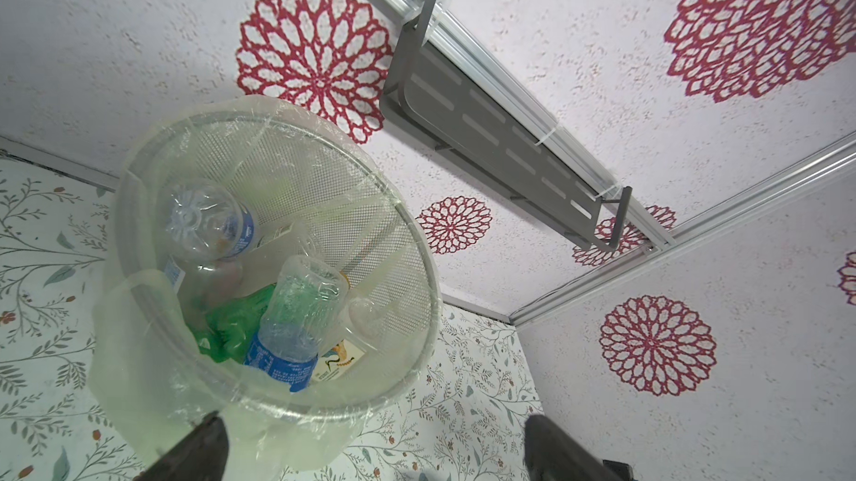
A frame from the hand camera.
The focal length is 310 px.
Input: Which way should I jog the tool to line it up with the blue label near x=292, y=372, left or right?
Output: left
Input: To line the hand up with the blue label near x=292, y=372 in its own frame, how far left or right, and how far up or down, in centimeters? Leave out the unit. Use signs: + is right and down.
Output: (-7.7, 11.5)
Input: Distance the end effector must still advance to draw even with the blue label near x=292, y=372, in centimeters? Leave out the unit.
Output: 13.2
